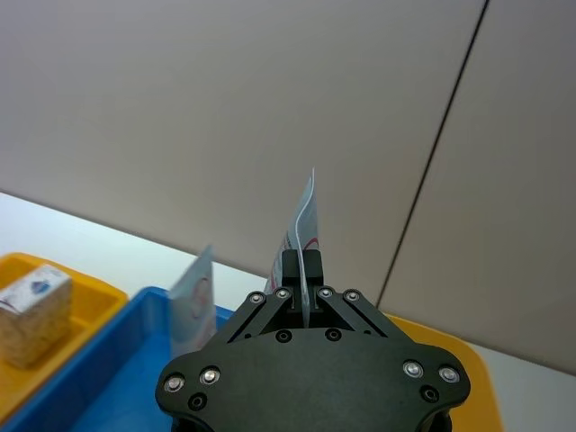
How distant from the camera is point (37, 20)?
0.457m

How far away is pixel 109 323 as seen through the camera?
355 millimetres

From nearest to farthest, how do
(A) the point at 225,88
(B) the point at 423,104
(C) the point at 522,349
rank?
1. (B) the point at 423,104
2. (A) the point at 225,88
3. (C) the point at 522,349

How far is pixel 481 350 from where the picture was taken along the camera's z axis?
1.619 feet

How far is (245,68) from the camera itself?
16.22 inches

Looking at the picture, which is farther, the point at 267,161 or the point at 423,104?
the point at 267,161

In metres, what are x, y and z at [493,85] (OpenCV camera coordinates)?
(0.203, -0.128, 0.349)

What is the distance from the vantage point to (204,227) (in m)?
0.547

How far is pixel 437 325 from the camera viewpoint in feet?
1.668

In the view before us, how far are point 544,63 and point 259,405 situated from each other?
39.4 cm

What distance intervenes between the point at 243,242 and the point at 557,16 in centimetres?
44.1

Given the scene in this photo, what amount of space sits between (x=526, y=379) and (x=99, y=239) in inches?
25.61

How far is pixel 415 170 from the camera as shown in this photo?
1.337ft

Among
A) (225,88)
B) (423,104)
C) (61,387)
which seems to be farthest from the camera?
(225,88)

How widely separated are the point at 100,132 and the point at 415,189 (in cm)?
44.6

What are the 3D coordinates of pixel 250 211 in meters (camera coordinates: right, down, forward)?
(-0.056, -0.005, 0.506)

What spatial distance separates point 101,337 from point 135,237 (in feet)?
0.892

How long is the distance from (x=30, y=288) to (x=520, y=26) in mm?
518

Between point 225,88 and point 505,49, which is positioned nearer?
point 505,49

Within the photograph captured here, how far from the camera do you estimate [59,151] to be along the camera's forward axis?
1.814 feet

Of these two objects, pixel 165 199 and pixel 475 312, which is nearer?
pixel 475 312

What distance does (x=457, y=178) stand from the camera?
1.304 feet

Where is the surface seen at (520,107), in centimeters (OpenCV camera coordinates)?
(23.0, -10.7, 34.9)
